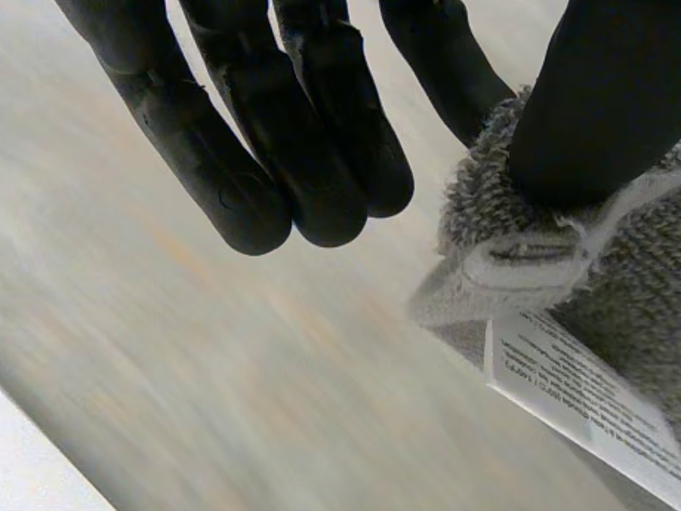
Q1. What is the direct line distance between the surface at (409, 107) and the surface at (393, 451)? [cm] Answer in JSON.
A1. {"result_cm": 36.0}

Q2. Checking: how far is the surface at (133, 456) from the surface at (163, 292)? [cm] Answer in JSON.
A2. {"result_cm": 17.0}

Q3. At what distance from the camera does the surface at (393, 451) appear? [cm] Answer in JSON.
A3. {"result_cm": 59.5}

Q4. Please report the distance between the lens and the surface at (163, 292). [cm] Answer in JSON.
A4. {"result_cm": 62.0}

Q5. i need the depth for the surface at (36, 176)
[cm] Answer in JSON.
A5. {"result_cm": 64.1}

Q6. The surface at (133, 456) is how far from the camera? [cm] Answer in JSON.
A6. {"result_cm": 61.2}

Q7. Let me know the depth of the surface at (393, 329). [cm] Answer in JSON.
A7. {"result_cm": 60.2}

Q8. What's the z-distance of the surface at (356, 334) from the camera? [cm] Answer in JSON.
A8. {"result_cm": 60.4}

